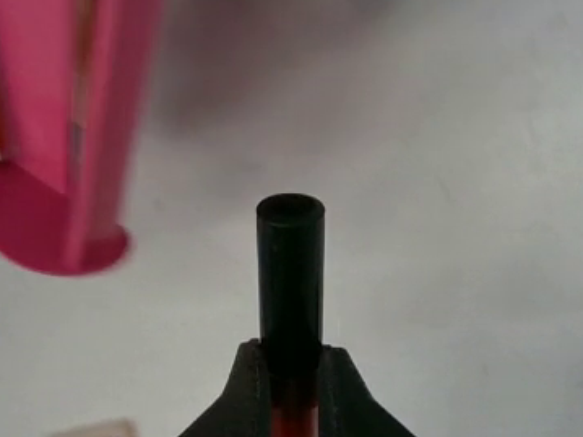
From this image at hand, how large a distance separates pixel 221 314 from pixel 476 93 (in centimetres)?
17.6

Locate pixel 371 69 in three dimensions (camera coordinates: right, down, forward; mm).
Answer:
(39, -73, 319)

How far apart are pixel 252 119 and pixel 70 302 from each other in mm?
171

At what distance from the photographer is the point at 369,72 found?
319 millimetres

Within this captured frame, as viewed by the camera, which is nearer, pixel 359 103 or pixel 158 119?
pixel 359 103

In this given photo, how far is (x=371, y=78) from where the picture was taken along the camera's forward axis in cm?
31.9

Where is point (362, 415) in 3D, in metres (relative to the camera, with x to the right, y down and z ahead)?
(0.011, 0.031, 0.098)

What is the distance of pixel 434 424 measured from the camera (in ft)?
0.970

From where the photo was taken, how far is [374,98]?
0.318m

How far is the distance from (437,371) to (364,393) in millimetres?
200

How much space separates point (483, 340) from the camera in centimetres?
28.8

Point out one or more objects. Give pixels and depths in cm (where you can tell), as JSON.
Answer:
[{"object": "pink drawer", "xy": [28, 31]}, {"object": "dark red pencil", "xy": [289, 267], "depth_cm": 11.9}]

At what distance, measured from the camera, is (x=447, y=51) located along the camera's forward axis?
30.2cm

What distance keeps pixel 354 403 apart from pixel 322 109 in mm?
243

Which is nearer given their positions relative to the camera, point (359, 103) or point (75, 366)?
point (359, 103)

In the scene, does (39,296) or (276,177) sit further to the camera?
(39,296)

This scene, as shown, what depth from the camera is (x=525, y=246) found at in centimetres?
28.1

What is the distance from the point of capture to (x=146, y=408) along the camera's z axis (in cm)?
37.6
